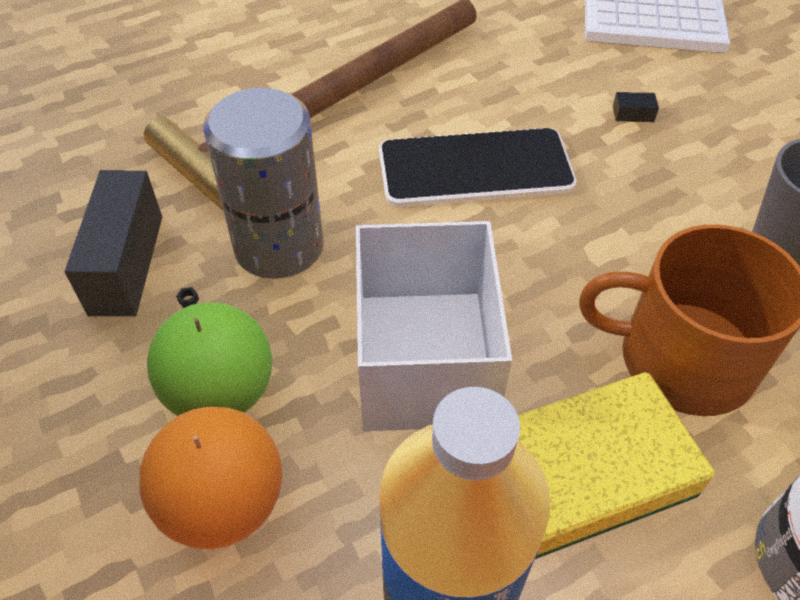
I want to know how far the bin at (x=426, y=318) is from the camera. It's 0.54 m away.
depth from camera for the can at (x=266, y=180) Roughly 0.48 m from the viewpoint.
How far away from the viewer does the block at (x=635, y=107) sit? Estimated at 0.66 m.
